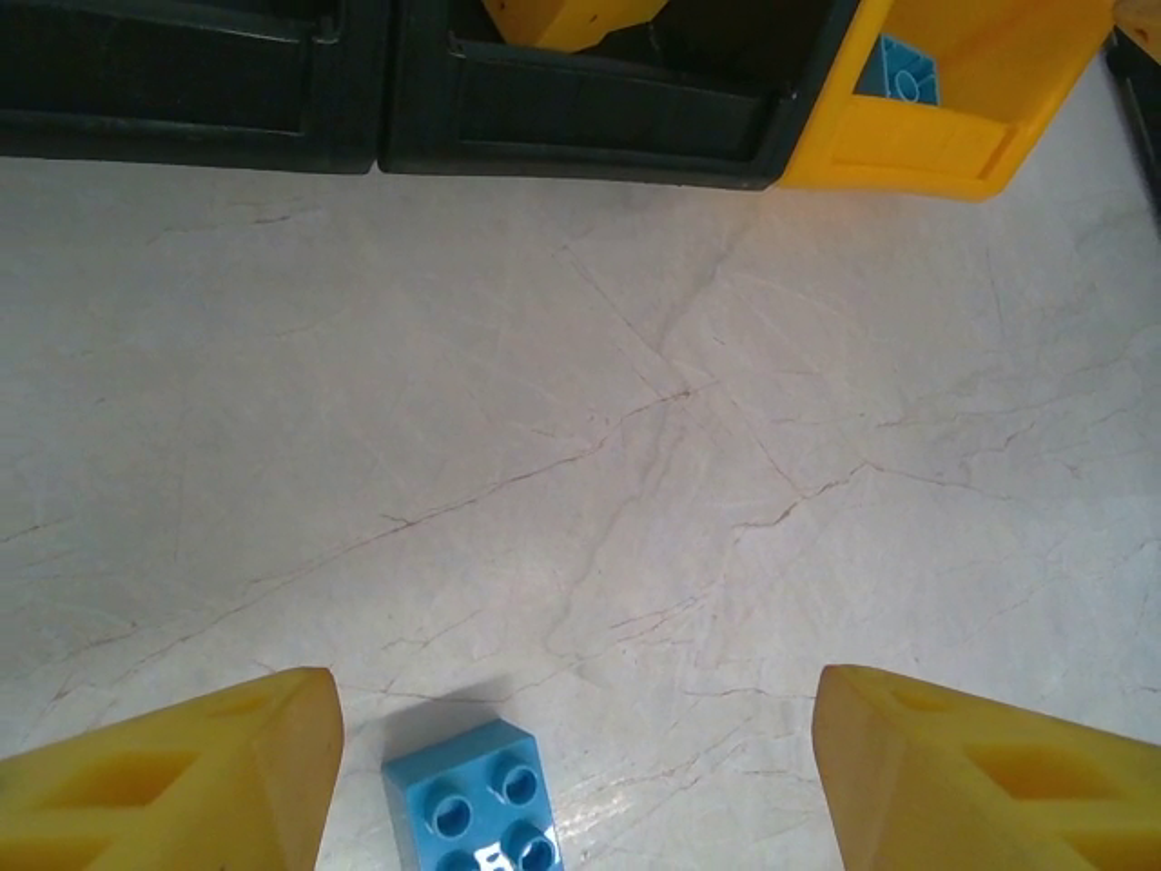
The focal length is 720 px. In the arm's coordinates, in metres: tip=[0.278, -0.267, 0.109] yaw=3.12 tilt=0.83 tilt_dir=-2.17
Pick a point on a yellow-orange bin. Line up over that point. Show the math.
Yellow-orange bin: at (1009, 55)
Where the gripper would land: (382, 657)
Error right in the picture ≈ 0.200 m
Error up in the picture ≈ 0.202 m
Picture right, in the arm's axes = (cos(yaw), sin(yaw)) = (cos(3.12), sin(3.12)) = (-1.000, 0.022)
Picture up, in the arm's axes = (-sin(yaw), cos(yaw)) = (-0.022, -1.000)
Move = error right × picture right + error up × picture up = 0.200 × (-1.000, 0.022) + 0.202 × (-0.022, -1.000) = (-0.204, -0.198) m
New position = tip + move = (0.278, -0.267) + (-0.204, -0.198) = (0.074, -0.465) m
Distance to move = √((-0.204)² + (-0.198)²) = 0.284 m
Lined up before moving (within 0.02 m)? 0.284 ≥ 0.02, so no
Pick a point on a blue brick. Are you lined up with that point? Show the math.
Blue brick: at (468, 793)
Where the gripper would land: (382, 657)
Error right in the picture ≈ 0.015 m
Error up in the picture ≈ -0.029 m
Picture right, in the arm's axes = (cos(yaw), sin(yaw)) = (cos(3.12), sin(3.12)) = (-1.000, 0.022)
Picture up, in the arm's axes = (-sin(yaw), cos(yaw)) = (-0.022, -1.000)
Move = error right × picture right + error up × picture up = 0.015 × (-1.000, 0.022) + (-0.029) × (-0.022, -1.000) = (-0.014, 0.029) m
New position = tip + move = (0.278, -0.267) + (-0.014, 0.029) = (0.264, -0.238) m
Distance to move = √((-0.014)² + 0.029²) = 0.032 m
Lined up (within 0.02 m)? 0.032 ≥ 0.02, so no
